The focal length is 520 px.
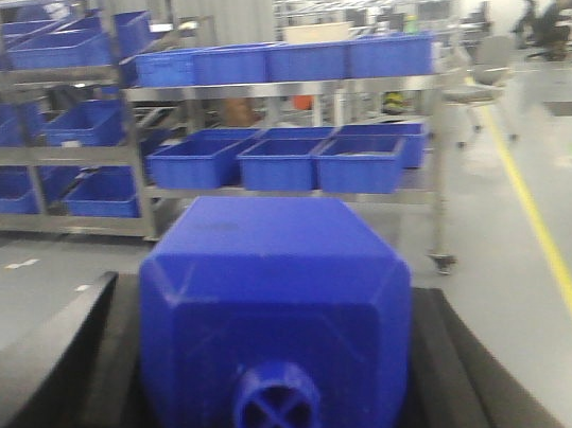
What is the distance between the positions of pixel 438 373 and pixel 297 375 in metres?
0.024

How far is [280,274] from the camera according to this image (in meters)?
0.081

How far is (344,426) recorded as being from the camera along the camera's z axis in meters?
0.083

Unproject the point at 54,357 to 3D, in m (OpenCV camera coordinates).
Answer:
(-0.034, 0.021, 0.076)

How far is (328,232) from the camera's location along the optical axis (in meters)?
0.096

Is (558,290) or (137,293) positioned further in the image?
(558,290)

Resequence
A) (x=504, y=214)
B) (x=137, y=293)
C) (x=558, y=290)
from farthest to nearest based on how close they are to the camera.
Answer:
1. (x=504, y=214)
2. (x=558, y=290)
3. (x=137, y=293)

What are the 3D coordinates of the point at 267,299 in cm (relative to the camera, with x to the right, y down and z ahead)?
(-0.3, 1.2, 7.7)

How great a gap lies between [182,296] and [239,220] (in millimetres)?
27

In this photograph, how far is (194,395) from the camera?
0.261 feet

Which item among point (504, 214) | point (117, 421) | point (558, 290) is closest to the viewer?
point (117, 421)

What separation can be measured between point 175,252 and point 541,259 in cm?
265.2

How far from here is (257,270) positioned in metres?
0.082

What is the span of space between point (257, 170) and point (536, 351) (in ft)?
4.046

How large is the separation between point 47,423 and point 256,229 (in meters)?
0.045

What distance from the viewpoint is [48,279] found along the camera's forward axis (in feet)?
8.415

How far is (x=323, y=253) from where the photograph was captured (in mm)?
86

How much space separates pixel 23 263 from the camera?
2745mm

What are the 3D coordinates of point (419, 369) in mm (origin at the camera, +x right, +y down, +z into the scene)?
(21, 25, 87)

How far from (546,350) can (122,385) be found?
78.86 inches

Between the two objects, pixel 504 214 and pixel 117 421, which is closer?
pixel 117 421

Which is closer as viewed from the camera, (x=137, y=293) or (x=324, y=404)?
(x=324, y=404)

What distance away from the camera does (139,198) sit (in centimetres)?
263.2
